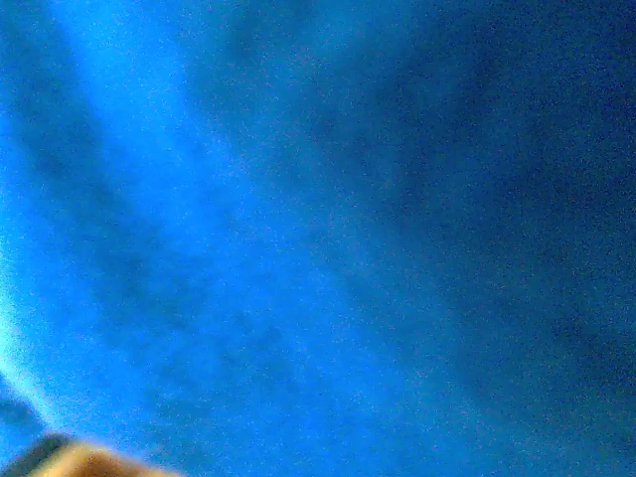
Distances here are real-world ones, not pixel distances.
est. distance pixel [201, 447] to pixel [147, 419]:
0.005 m
pixel [201, 447] camera range:
0.030 m
pixel [147, 419] depth estimate:
0.031 m
range pixel [146, 425] to pixel [178, 443]:
0.003 m
